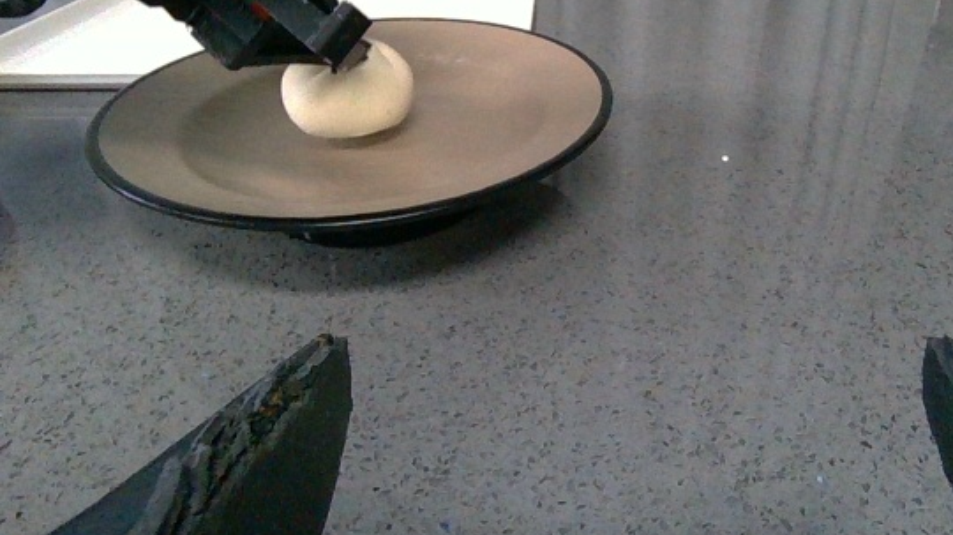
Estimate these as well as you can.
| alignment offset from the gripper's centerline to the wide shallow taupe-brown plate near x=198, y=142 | left 17.6 centimetres, down 6.7 centimetres |
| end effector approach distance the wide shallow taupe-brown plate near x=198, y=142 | 21.3 centimetres |
